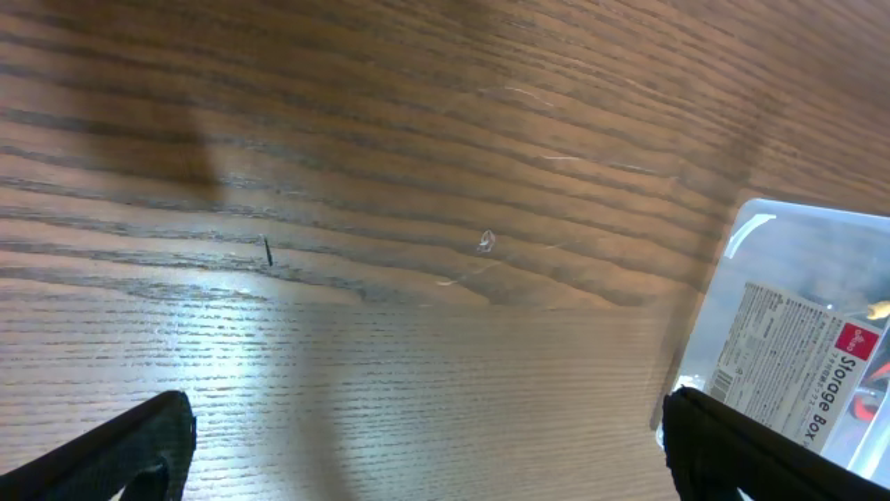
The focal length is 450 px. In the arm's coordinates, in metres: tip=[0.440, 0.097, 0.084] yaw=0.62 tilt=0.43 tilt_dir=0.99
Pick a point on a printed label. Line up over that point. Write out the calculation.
Printed label: pixel (796, 354)
Where the gripper would land: (351, 269)
Offset right in the image ≈ 0.192 m
Offset up in the image ≈ -0.046 m
Image right, in the arm's axes = (cos(yaw), sin(yaw)) = (cos(0.62), sin(0.62)) = (0.814, 0.581)
Image up, in the arm's axes = (-sin(yaw), cos(yaw)) = (-0.581, 0.814)
Move = offset right · image right + offset up · image up = 0.192 · (0.814, 0.581) + (-0.046) · (-0.581, 0.814) = (0.183, 0.074) m
Target = tip + move = (0.440, 0.097) + (0.183, 0.074) = (0.623, 0.171) m
Distance to move = √(0.183² + 0.074²) = 0.197 m
Lined up already (within 0.02 m)? 0.197 ≥ 0.02, so no
